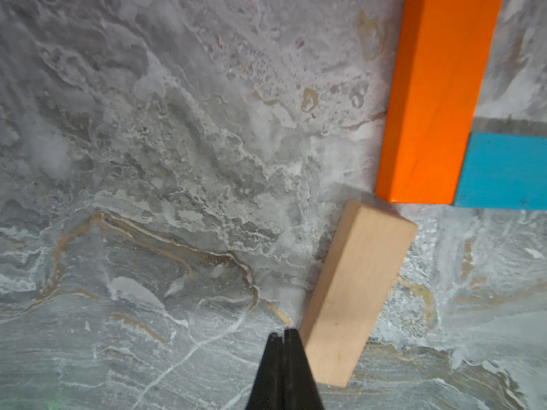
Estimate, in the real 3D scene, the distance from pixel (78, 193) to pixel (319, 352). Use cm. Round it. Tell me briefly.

About 13 centimetres, straight-line.

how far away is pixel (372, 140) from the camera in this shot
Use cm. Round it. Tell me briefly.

That's 10 centimetres.

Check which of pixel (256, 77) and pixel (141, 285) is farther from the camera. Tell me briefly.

The more distant is pixel (141, 285).

